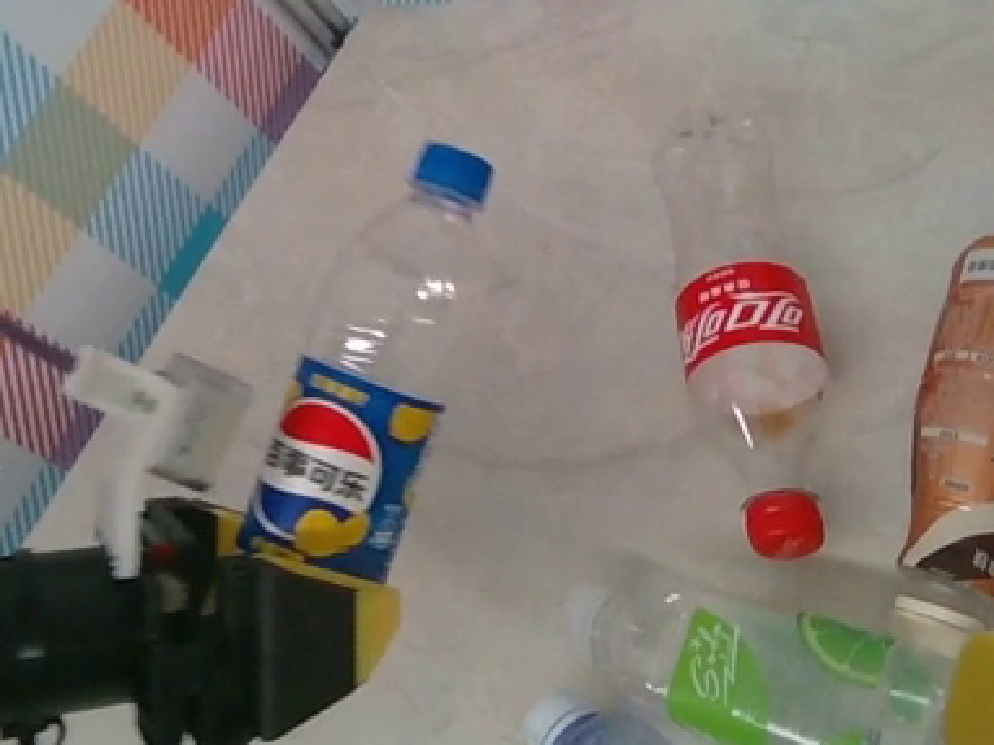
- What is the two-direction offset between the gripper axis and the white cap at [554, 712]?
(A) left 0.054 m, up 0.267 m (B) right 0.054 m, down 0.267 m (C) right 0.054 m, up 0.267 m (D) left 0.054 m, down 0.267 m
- (B) right 0.054 m, down 0.267 m
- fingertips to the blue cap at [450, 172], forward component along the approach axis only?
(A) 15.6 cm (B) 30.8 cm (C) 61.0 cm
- (B) 30.8 cm
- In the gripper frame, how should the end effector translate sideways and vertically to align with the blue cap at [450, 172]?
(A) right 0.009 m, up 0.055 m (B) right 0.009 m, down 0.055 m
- (B) right 0.009 m, down 0.055 m
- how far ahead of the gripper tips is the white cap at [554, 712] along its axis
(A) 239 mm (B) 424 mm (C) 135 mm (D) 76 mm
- (A) 239 mm
